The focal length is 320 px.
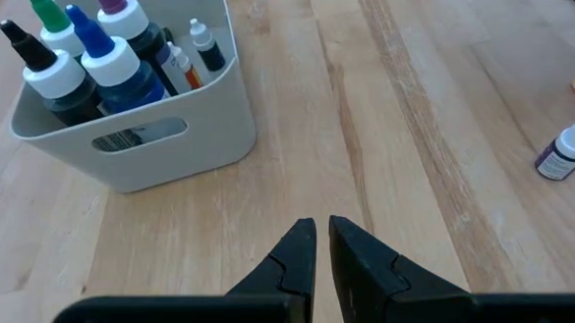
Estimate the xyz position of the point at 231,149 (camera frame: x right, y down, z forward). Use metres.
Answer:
(-0.040, -0.008, 0.231)

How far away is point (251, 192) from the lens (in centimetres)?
22.6

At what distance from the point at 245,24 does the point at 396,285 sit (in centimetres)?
33.8

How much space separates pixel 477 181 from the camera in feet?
0.660

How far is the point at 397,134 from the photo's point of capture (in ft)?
0.759

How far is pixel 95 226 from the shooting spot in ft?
0.765

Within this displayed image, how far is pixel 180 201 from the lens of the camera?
23.2 cm

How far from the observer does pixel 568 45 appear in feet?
0.821

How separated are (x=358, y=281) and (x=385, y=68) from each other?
0.768 ft

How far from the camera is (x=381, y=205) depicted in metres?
0.203

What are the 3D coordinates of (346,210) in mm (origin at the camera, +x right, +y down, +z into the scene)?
(38, 32, 206)

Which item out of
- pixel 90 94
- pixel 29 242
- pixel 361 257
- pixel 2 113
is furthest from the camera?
pixel 2 113

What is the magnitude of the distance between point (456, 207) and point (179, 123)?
184mm

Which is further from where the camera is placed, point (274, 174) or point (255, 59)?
point (255, 59)

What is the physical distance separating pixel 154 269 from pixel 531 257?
0.737 feet

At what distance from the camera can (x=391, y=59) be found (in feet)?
0.907

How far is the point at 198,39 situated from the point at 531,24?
286 millimetres

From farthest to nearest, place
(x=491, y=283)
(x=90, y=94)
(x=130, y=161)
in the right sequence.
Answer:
(x=130, y=161)
(x=90, y=94)
(x=491, y=283)

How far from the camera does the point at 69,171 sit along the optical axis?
0.269 m

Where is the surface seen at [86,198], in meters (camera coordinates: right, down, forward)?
(-0.158, 0.029, 0.249)

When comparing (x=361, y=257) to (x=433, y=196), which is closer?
(x=361, y=257)

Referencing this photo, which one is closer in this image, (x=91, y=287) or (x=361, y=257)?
(x=361, y=257)

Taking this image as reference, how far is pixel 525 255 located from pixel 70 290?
0.280 m
